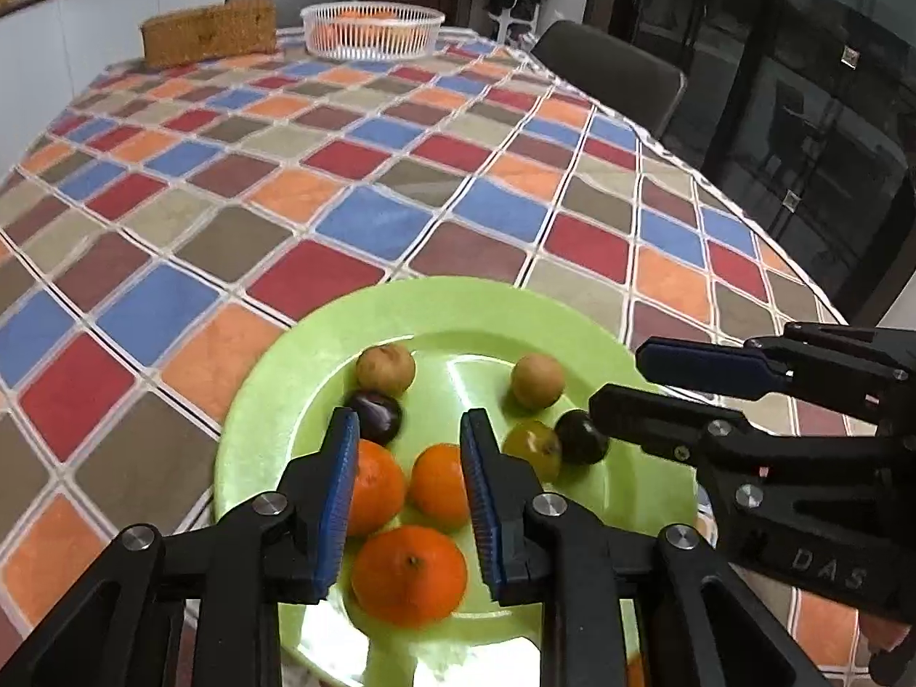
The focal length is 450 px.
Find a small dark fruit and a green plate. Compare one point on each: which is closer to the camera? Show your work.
Small dark fruit: at (379, 416), depth ≈ 18.7 cm
Green plate: at (472, 665), depth ≈ 12.4 cm
Comparison: 12.4 < 18.7
Answer: green plate
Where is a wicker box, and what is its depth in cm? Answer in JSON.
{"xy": [234, 28], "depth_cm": 64.9}
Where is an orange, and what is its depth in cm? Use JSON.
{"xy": [407, 579], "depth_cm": 12.9}
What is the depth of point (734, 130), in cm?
109.3
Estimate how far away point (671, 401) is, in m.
0.120
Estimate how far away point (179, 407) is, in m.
0.206
